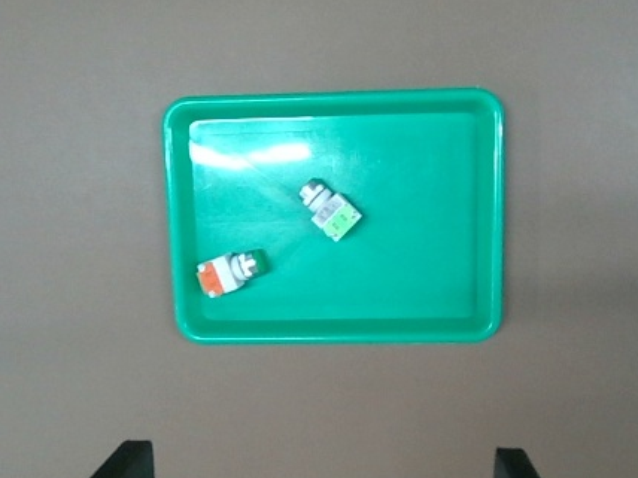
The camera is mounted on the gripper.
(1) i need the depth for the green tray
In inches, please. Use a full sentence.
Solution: The distance from the camera to the green tray is 23.2 in.
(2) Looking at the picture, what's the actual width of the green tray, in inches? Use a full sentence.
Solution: The true width of the green tray is 13.2 in.
